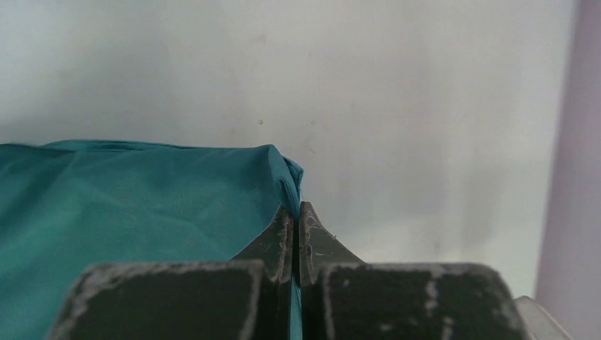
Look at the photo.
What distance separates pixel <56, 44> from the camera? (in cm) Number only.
20.2

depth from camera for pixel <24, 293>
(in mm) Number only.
209

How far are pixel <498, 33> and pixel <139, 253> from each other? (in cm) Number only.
52.2

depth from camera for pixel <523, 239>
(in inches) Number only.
22.3

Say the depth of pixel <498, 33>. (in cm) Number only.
43.1

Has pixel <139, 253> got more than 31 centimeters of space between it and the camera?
no

